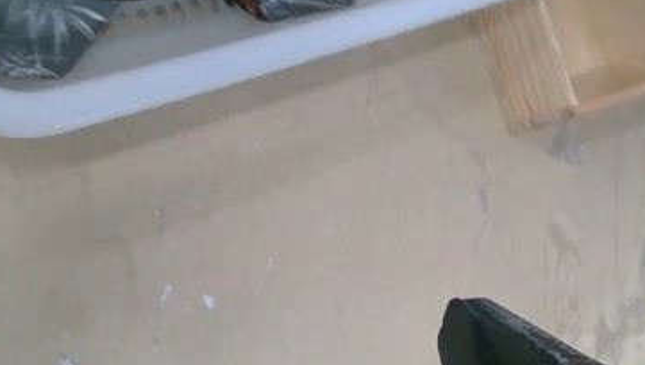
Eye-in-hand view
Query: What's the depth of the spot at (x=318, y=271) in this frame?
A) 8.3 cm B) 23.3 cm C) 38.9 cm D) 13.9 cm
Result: C)
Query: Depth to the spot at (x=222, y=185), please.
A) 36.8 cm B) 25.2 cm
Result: A)
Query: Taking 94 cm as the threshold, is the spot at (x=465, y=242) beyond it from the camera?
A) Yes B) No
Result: B)
